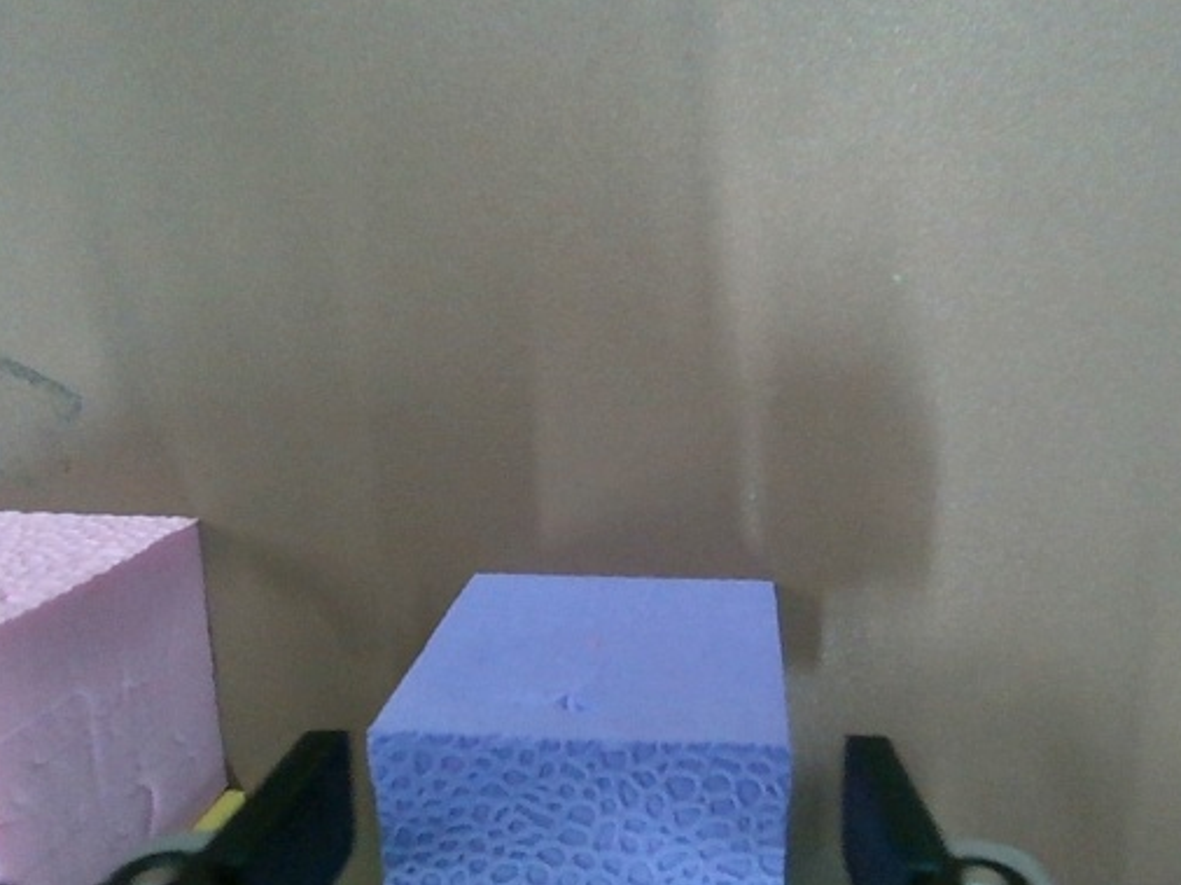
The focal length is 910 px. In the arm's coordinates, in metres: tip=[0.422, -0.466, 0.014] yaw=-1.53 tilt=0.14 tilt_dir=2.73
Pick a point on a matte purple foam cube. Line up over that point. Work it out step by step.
Matte purple foam cube: at (582, 818)
Where the gripper would land: (597, 793)
Error right in the image ~ 0.004 m
Error up in the image ~ 0.020 m, ignoring height (the point only appears below the landing spot because of the viewpoint)
Image right, in the arm's axes = (cos(yaw), sin(yaw)) = (cos(-1.53), sin(-1.53)) = (0.041, -0.999)
Image up, in the arm's axes = (-sin(yaw), cos(yaw)) = (0.999, 0.041)
Move = error right * image right + error up * image up = 0.004 * (0.041, -0.999) + 0.020 * (0.999, 0.041) = (0.020, -0.003) m
New position = tip + move = (0.422, -0.466) + (0.020, -0.003) = (0.442, -0.469) m
Length of the move = sqrt(0.020**2 + (-0.003)**2) = 0.02022 m
Lined up before the move (within 0.02 m)? 0.02022 >= 0.02, so no
